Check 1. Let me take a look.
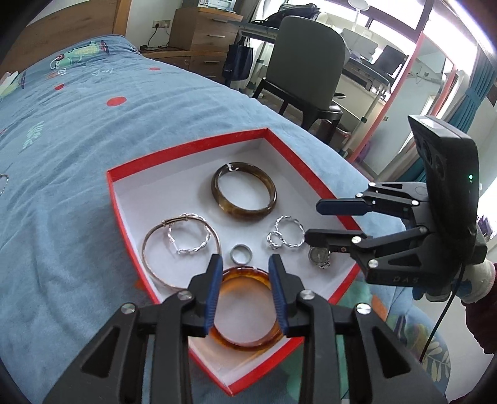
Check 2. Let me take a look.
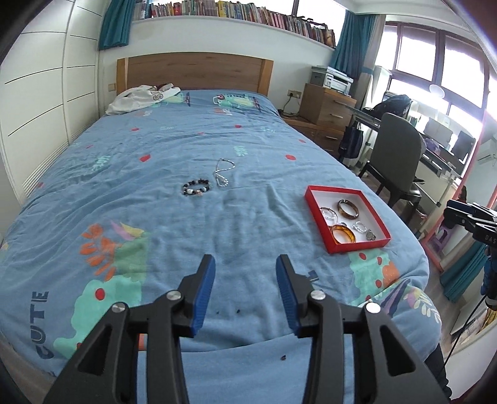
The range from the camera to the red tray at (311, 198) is 49 centimeters.
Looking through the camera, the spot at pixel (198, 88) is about 153 centimeters away.
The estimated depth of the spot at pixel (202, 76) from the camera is 146 centimeters.
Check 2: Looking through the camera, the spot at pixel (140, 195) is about 42 centimeters away.
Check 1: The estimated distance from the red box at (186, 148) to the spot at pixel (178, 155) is 1 centimeter.
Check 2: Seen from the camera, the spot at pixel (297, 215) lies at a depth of 45 centimeters.
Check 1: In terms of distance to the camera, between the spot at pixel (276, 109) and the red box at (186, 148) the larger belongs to the spot at pixel (276, 109).
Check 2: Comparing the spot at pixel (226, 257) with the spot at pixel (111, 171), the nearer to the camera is the spot at pixel (226, 257).
